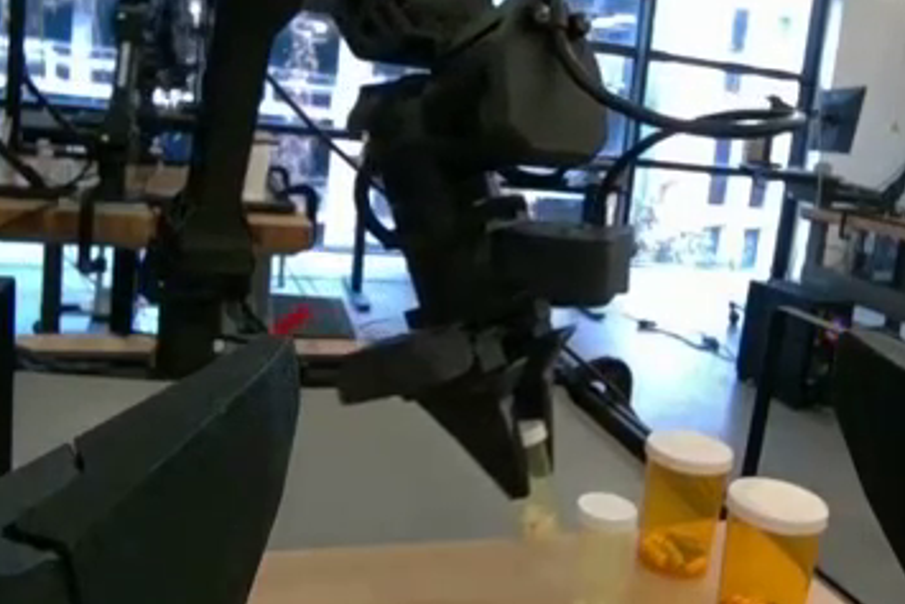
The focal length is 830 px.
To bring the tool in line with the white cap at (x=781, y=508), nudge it right.
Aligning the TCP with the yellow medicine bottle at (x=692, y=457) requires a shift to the right.
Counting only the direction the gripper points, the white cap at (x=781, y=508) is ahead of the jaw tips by 0.23 m.
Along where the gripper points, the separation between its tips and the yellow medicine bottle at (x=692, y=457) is 0.27 m.
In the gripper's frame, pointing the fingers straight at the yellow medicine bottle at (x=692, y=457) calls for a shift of 0.08 m right and 0.20 m down.
